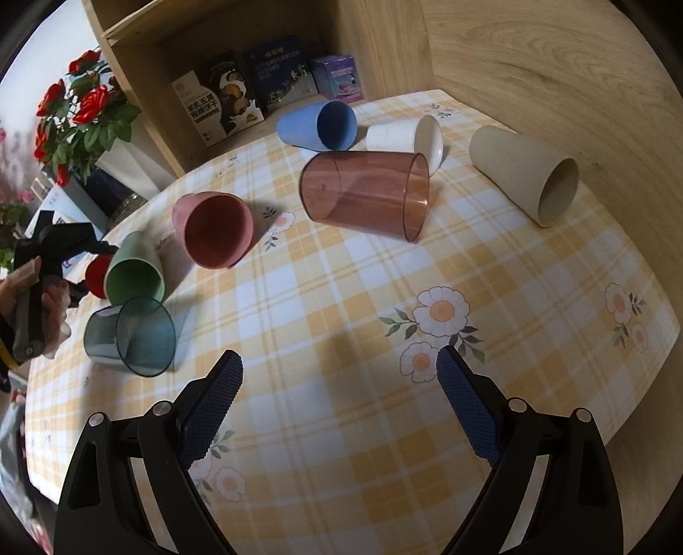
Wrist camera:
how far past pixel x=453, y=335 is pixel x=154, y=194, depth-wise
[millimetres]
298
Can you tell how far pixel x=366, y=236 is from the camera, in millimetres?
223
Camera-to-pixel x=560, y=272 range, in millimetres?
156
How far is pixel x=267, y=497 from where the picture was taken, in millimetres?
124
Verify: pixel x=176, y=126 has smaller depth from the camera than pixel x=458, y=115.
no
